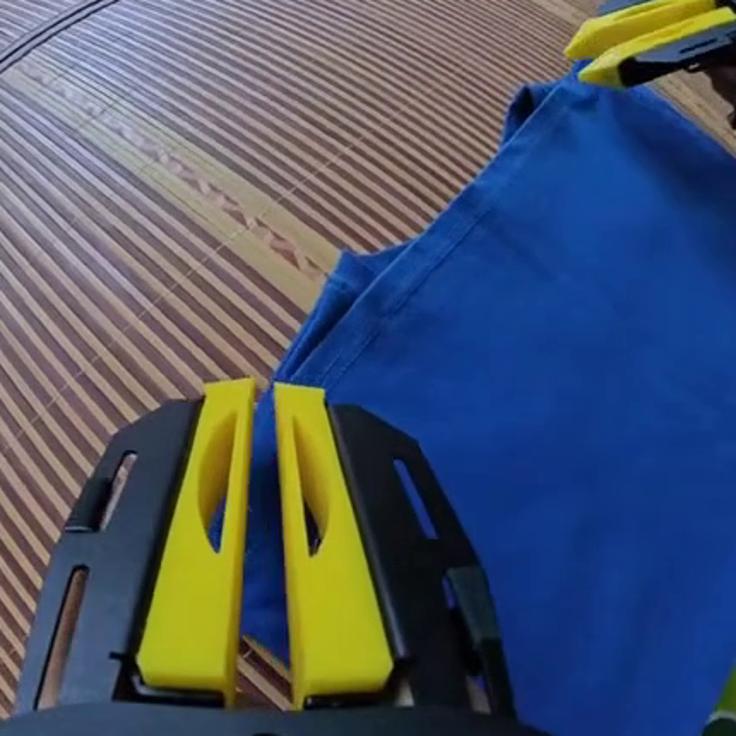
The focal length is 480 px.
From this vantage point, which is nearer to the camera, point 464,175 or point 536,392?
point 536,392

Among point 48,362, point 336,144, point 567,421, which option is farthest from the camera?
point 336,144

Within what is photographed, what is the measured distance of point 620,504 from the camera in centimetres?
30.4

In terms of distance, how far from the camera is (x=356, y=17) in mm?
446

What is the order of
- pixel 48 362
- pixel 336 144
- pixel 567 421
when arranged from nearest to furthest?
pixel 48 362, pixel 567 421, pixel 336 144

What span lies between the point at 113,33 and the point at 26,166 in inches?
8.06

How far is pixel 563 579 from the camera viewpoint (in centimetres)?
27.6

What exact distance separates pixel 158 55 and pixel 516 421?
44.9cm

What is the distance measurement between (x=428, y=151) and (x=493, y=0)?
331 millimetres

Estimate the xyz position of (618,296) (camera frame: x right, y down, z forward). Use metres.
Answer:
(0.198, -0.055, 0.357)

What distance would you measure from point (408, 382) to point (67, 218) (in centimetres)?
27.3

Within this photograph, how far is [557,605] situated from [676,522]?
0.122m

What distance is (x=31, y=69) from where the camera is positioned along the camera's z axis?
0.363 metres

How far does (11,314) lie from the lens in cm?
27.0

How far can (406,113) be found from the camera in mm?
395

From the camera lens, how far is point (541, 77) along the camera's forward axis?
17.96 inches

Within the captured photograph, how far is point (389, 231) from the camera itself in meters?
0.343

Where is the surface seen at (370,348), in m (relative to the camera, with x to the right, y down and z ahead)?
(0.002, -0.012, 0.293)

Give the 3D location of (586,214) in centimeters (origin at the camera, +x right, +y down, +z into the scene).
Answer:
(18.4, -12.4, 37.5)

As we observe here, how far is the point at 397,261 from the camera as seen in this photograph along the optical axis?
0.314 m

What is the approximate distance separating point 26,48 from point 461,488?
606mm

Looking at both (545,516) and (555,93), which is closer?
(545,516)

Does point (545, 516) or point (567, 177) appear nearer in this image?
point (545, 516)
